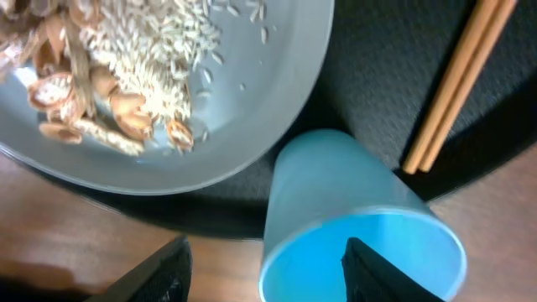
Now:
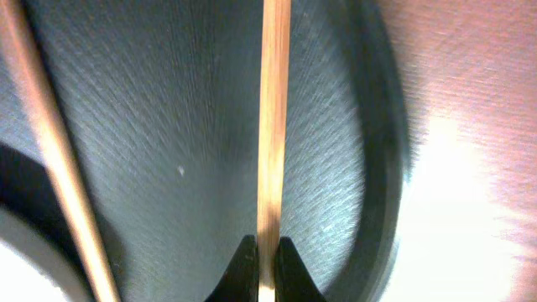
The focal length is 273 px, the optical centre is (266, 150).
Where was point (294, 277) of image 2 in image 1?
on the gripper
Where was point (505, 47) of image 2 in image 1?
out of view
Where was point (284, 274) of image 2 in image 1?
on the gripper
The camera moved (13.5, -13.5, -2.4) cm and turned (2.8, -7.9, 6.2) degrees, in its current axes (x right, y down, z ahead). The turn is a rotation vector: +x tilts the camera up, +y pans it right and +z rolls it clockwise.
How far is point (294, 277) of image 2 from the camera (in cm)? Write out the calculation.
In image 1: it moves with the camera, so can't triangulate
Depth ~ 6.5 cm
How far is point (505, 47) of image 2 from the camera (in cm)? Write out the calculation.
In image 1: out of view, so can't triangulate
Depth ~ 9.5 cm
